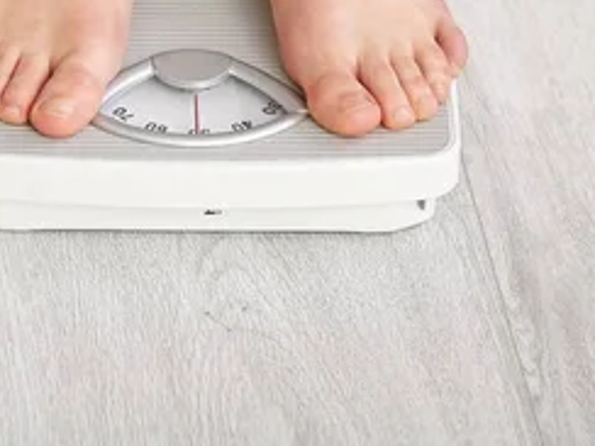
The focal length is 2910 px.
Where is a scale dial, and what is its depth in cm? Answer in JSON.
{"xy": [198, 101], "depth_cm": 146.8}
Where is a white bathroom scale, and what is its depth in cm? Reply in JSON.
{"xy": [191, 108], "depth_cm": 146.4}
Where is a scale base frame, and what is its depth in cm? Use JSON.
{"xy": [191, 220], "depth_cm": 148.4}
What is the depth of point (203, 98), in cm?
146.9
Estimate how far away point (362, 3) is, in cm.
148.2
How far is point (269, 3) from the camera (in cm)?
151.5
